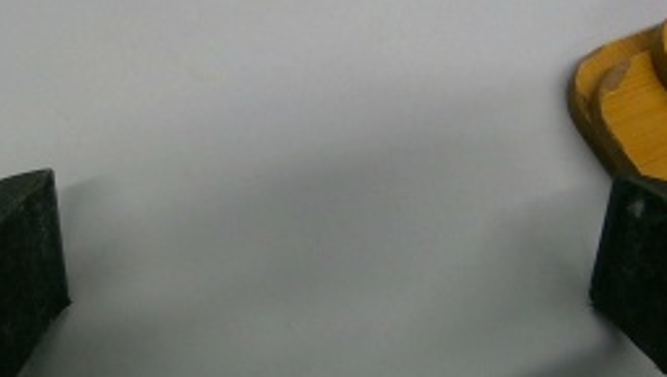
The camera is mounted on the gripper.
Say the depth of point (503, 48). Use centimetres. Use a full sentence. The estimated depth of point (503, 48) from the camera is 12.3 centimetres.
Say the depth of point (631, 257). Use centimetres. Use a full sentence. The estimated depth of point (631, 257) from the camera is 8.1 centimetres.
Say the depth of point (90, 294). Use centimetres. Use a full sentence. The estimated depth of point (90, 294) from the camera is 9.7 centimetres.
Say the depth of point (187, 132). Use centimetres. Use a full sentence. The estimated depth of point (187, 132) from the camera is 11.0 centimetres.
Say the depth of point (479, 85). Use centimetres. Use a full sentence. The estimated depth of point (479, 85) from the camera is 11.9 centimetres.
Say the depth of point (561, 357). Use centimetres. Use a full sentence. The estimated depth of point (561, 357) from the camera is 9.9 centimetres.
